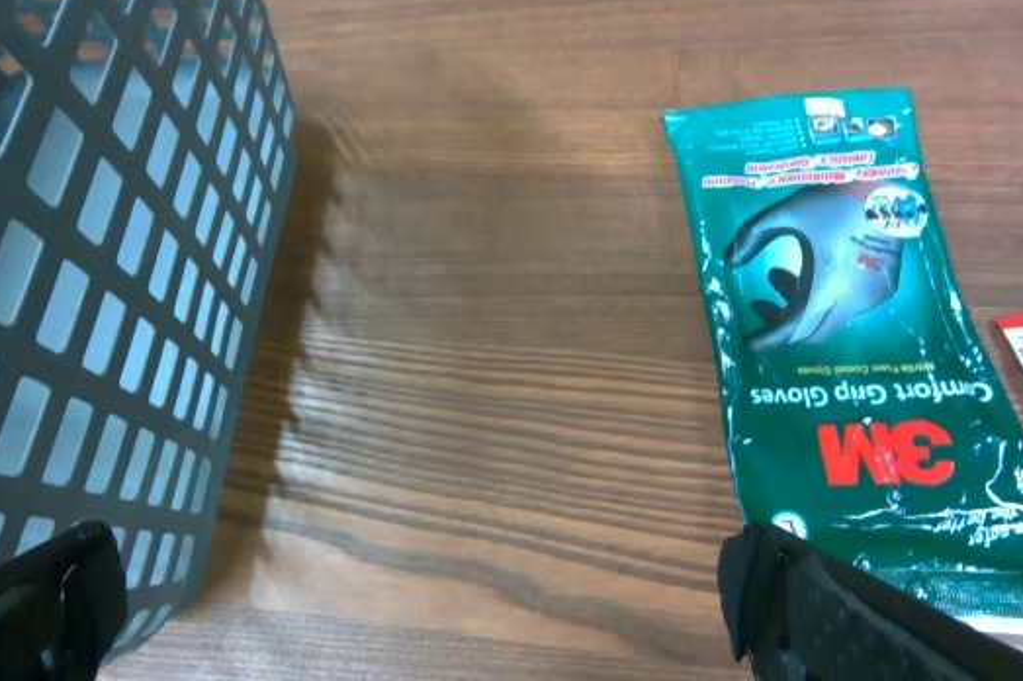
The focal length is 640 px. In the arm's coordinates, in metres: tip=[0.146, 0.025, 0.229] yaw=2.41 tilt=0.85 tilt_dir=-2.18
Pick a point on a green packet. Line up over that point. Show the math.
Green packet: pixel (885, 464)
Going straight down, the gripper lands at: (495, 577)
Offset right in the image ≈ 0.188 m
Offset up in the image ≈ 0.051 m
Image right, in the arm's axes = (cos(yaw), sin(yaw)) = (cos(2.41), sin(2.41)) = (-0.744, 0.668)
Image up, in the arm's axes = (-sin(yaw), cos(yaw)) = (-0.668, -0.744)
Move = offset right · image right + offset up · image up = 0.188 · (-0.744, 0.668) + 0.051 · (-0.668, -0.744) = (-0.174, 0.088) m
Goal = tip + move = (0.146, 0.025) + (-0.174, 0.088) = (-0.028, 0.113) m
Distance to move = √((-0.174)² + 0.088²) = 0.195 m
Lined up before moving (within 0.02 m)? 0.195 ≥ 0.02, so no
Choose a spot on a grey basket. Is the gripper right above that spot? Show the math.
Grey basket: pixel (49, 165)
Going straight down, the gripper lands at: (495, 577)
Offset right in the image ≈ -0.114 m
Offset up in the image ≈ 0.105 m
Image right, in the arm's axes = (cos(yaw), sin(yaw)) = (cos(2.41), sin(2.41)) = (-0.744, 0.668)
Image up, in the arm's axes = (-sin(yaw), cos(yaw)) = (-0.668, -0.744)
Move = offset right · image right + offset up · image up = -0.114 · (-0.744, 0.668) + 0.105 · (-0.668, -0.744) = (0.015, -0.154) m
Goal = tip + move = (0.146, 0.025) + (0.015, -0.154) = (0.161, -0.129) m
Distance to move = √(0.015² + (-0.154)²) = 0.155 m
Lined up (within 0.02 m)? 0.155 ≥ 0.02, so no
